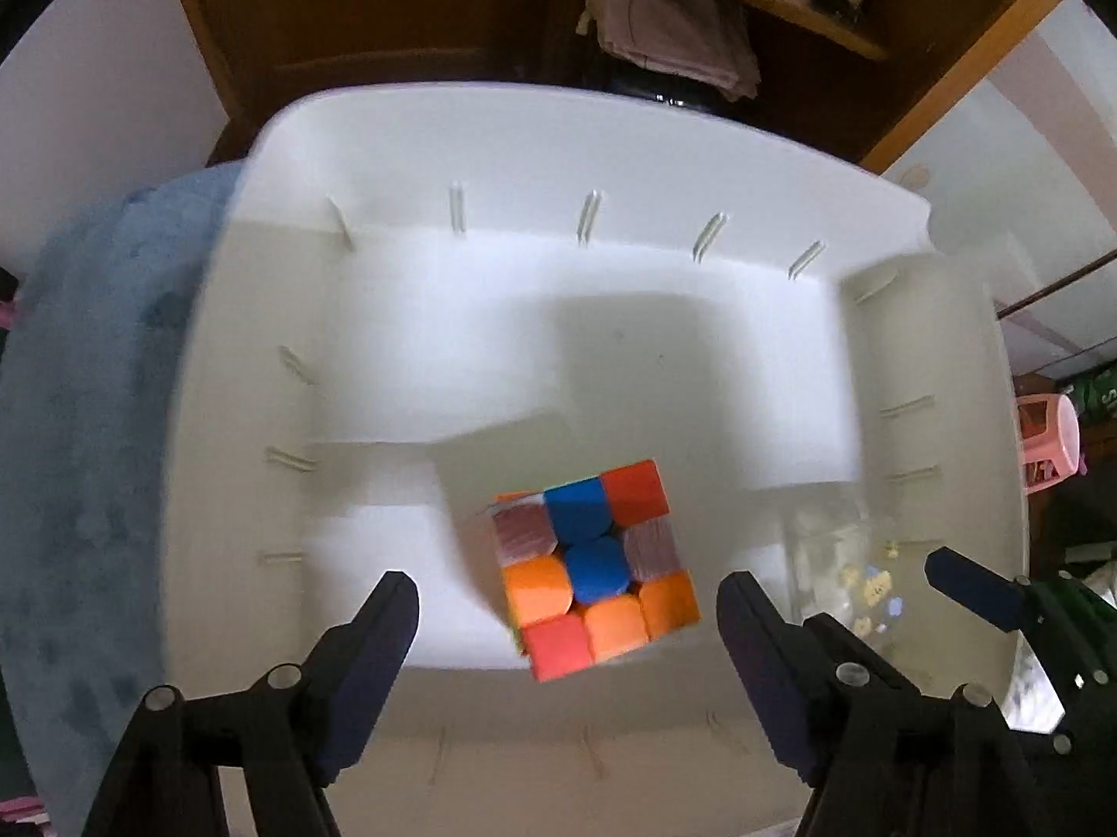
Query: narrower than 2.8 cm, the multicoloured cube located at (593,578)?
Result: no
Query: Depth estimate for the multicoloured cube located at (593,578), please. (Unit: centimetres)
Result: about 14.2 cm
